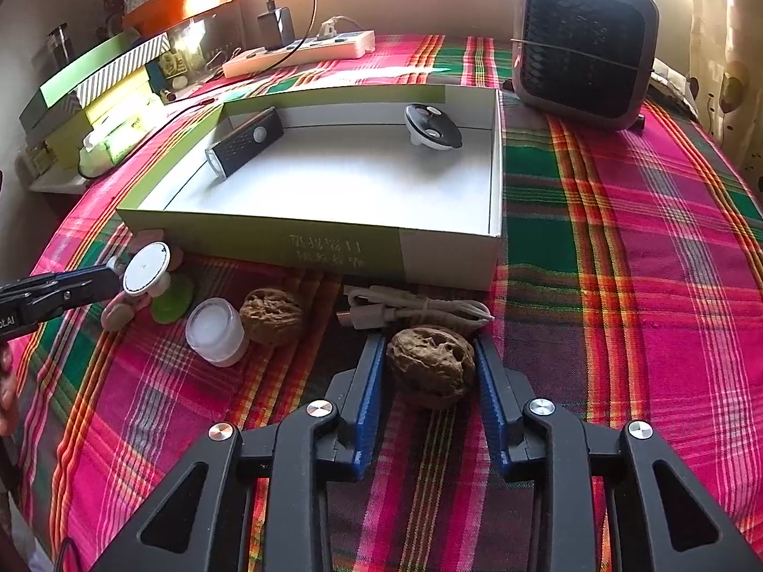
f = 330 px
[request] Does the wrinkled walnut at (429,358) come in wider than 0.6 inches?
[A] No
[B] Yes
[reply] B
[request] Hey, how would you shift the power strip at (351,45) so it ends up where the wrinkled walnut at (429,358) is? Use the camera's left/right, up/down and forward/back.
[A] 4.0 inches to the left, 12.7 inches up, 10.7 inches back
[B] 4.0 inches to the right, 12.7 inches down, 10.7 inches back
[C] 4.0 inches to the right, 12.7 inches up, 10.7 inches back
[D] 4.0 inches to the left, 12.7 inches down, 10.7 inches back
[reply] B
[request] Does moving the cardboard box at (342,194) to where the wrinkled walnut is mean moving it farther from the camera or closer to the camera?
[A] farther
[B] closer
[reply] B
